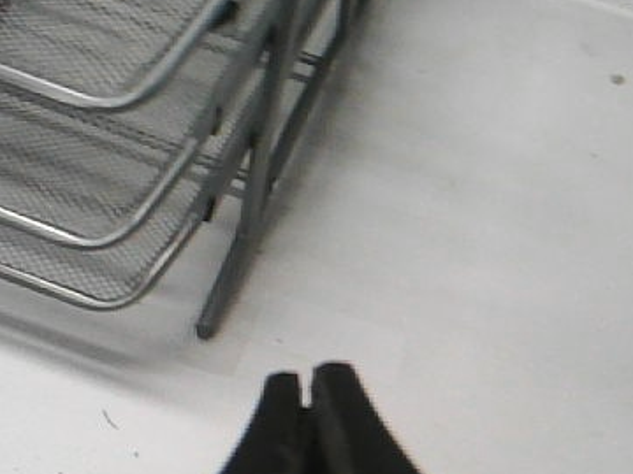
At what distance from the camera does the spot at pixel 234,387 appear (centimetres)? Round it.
Approximately 41 cm.

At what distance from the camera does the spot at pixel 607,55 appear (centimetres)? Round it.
Approximately 58 cm.

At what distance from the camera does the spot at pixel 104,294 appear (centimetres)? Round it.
Approximately 38 cm.

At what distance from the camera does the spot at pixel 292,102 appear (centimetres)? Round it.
Approximately 52 cm.

